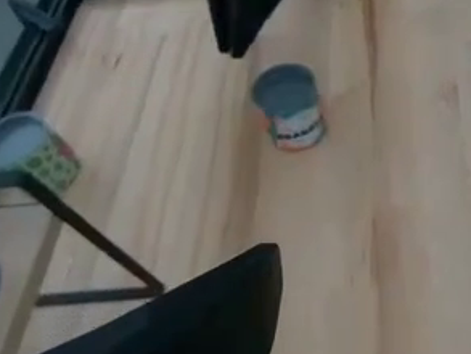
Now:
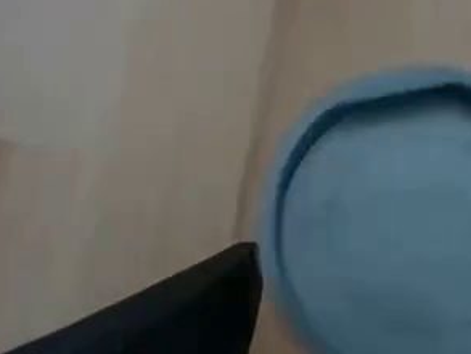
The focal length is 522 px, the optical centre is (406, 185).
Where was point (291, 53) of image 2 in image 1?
[387, 315]
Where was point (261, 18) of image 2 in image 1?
[373, 303]
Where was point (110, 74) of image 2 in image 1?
[321, 337]
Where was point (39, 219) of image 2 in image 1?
out of view
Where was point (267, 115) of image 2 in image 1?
[382, 342]
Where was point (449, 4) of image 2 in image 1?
[445, 281]
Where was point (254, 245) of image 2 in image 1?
on the gripper
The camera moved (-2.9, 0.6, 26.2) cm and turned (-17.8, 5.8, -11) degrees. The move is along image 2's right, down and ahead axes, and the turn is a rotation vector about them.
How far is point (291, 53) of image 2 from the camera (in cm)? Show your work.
Same point in image 1: (387, 315)
Lens distortion: small
Without the rotation = (387, 315) rotated by (17.8, -5.8, 11) degrees = (326, 141)
Parallax in y = 141 − 53 = 88 px
Pixels from centre = 141 − 185 = -44 px
Depth = (focal length × move down − pixels from centre × move ahead) ÷ parallax = (522 × 0.6 − (-44) × 26.2) ÷ 88 = (313.2 − (-1152.8)) ÷ 88 = 1466 ÷ 88 = 16.7 cm
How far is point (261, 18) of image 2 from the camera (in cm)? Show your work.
Same point in image 1: (373, 303)
Lens distortion: small
Without the rotation = (373, 303) rotated by (17.8, -5.8, 11) degrees = (314, 127)
Parallax in y = 127 − 18 = 109 px
Pixels from centre = 127 − 185 = -58 px
Depth = (focal length × move down − pixels from centre × move ahead) ÷ parallax = (522 × 0.6 − (-58) × 26.2) ÷ 109 = (313.2 − (-1519.6)) ÷ 109 = 1832.8 ÷ 109 = 16.8 cm
